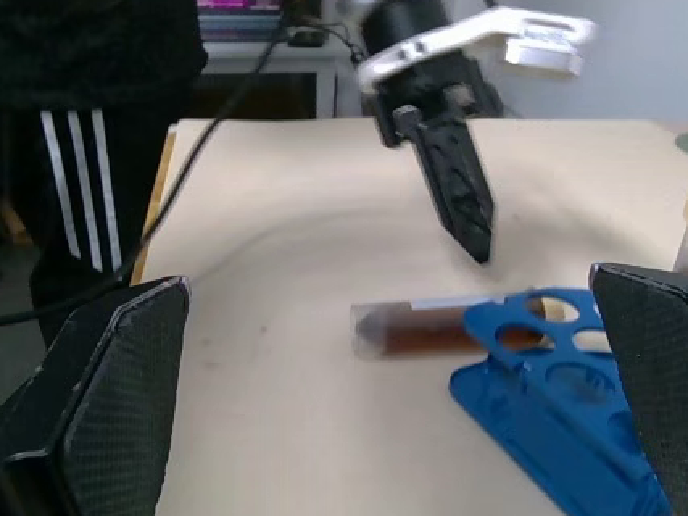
The point at (118, 245) closer than 79 inches to the lens?
(A) Yes (B) No
A
The point at (355, 415) closer than 6 inches to the lens?
(A) Yes (B) No
B
The point at (450, 407) closer than 9.4 inches to the lens?
(A) Yes (B) No
B
The point at (203, 395) closer than 20 inches to the lens?
(A) No (B) Yes
B
The point at (518, 381) closer than 20 inches to the lens?
(A) Yes (B) No
A
